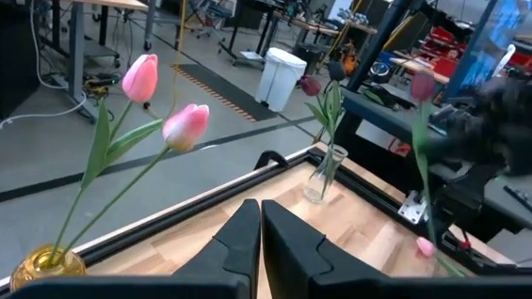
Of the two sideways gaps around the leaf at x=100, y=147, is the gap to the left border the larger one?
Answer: no
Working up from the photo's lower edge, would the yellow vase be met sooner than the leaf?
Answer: yes
